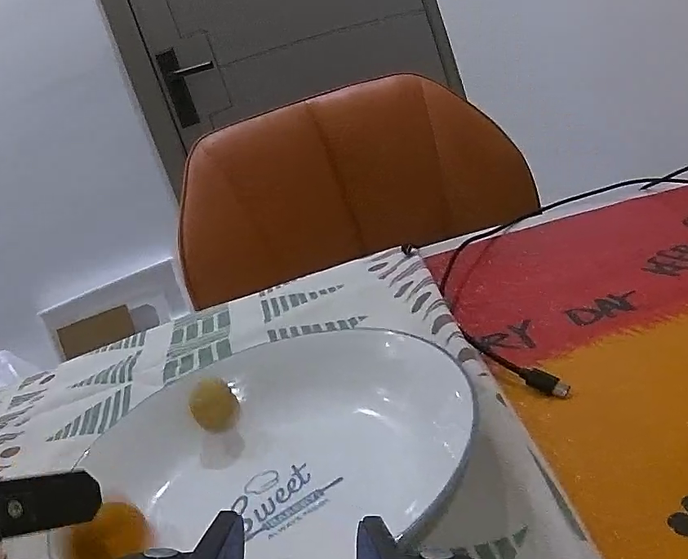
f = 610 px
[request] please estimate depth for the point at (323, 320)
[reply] about 47.0cm
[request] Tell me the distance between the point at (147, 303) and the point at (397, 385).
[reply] about 159.6cm
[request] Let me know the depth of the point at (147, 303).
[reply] about 177.8cm
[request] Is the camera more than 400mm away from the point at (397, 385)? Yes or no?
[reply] no
